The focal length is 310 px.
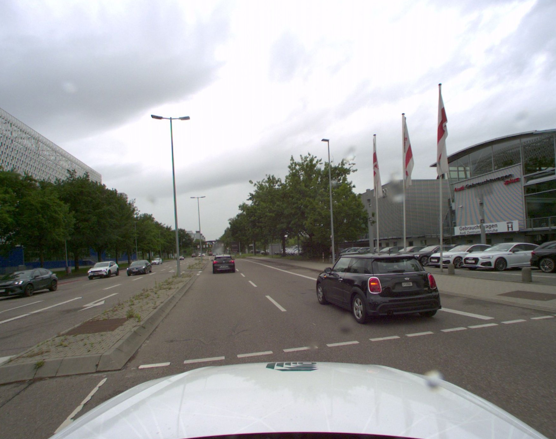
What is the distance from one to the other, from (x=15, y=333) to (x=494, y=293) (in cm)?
1232

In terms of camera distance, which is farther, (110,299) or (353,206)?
(353,206)

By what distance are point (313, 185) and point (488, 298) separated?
2531cm

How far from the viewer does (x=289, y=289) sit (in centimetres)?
1231

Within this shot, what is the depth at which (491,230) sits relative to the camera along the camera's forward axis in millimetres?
31298

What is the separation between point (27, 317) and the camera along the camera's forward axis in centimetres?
970

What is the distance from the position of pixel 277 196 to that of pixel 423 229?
26839 millimetres

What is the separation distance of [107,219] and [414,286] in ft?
179

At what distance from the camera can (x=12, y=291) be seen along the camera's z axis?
640 inches

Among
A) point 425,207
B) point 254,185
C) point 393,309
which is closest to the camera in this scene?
point 393,309

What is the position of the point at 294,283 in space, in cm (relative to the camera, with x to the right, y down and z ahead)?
(81, 306, 1463)

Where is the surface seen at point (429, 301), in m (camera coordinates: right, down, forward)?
(2.75, 1.47, 5.38)

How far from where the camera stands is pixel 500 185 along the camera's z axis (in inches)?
1241

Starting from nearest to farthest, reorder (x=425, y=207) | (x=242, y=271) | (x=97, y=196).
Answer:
(x=242, y=271)
(x=425, y=207)
(x=97, y=196)

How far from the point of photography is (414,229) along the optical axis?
49547 mm

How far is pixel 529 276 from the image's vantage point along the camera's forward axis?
11.4 meters

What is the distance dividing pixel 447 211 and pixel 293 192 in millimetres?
22768

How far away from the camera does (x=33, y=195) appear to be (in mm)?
33024

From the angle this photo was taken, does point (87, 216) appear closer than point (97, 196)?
Yes

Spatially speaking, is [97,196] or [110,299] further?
[97,196]

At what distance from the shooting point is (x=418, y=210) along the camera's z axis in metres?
50.1

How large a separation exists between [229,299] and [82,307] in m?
5.37

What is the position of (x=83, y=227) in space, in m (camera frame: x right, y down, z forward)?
(-29.28, 1.39, 47.47)
